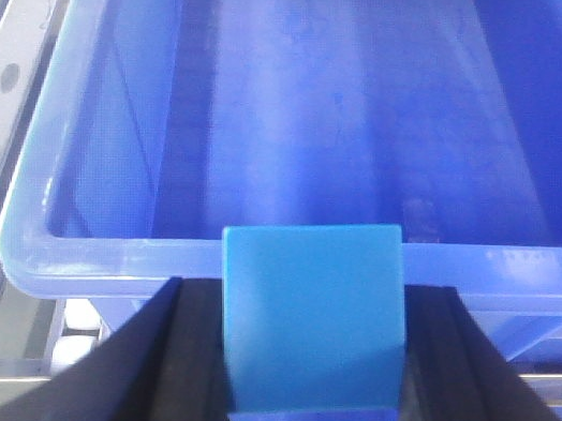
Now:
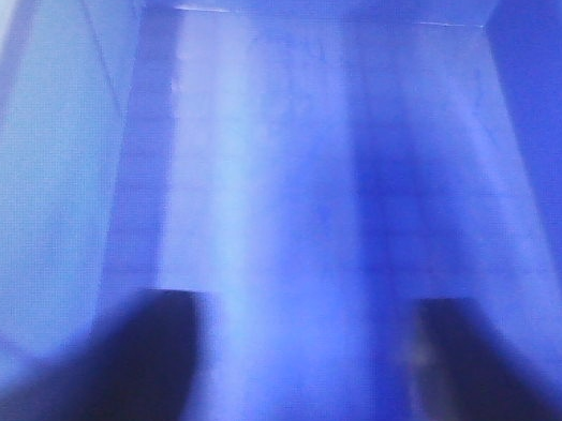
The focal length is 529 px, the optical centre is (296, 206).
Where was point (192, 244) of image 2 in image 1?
[234, 111]
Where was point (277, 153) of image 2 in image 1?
[299, 56]
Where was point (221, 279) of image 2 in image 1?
[257, 135]
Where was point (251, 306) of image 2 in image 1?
[280, 154]
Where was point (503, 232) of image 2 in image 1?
[479, 117]
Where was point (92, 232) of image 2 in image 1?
[161, 88]
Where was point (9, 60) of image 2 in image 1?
out of view
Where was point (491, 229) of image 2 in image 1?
[470, 115]
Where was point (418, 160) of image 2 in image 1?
[412, 66]
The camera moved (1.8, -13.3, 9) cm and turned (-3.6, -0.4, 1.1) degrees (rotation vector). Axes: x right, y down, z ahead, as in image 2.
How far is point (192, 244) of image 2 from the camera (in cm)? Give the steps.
Same point in image 1: (234, 111)
Lens distortion: small
With the camera's turn undone = (234, 111) rotated by (3.6, 0.4, -1.1) degrees = (235, 78)
Disparity in y = 78 - 244 = -166 px
Pixels from centre = 78 - 206 = -128 px
Depth = (focal length · move down - pixels from centre · move ahead) / disparity = (529 · (-13.3) - (-128) · 9) / (-166) = (-7035.7 - (-1152)) / (-166) = -5883.7 / (-166) = 35.4 cm
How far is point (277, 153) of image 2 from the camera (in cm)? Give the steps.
Same point in image 1: (299, 56)
Lens distortion: small
With the camera's turn undone = (299, 56) rotated by (3.6, 0.4, -1.1) degrees = (300, 19)
Disparity in y = 19 - 153 = -134 px
Pixels from centre = 19 - 206 = -187 px
Depth = (focal length · move down - pixels from centre · move ahead) / disparity = (529 · (-13.3) - (-187) · 9) / (-134) = (-7035.7 - (-1683)) / (-134) = -5352.7 / (-134) = 39.9 cm
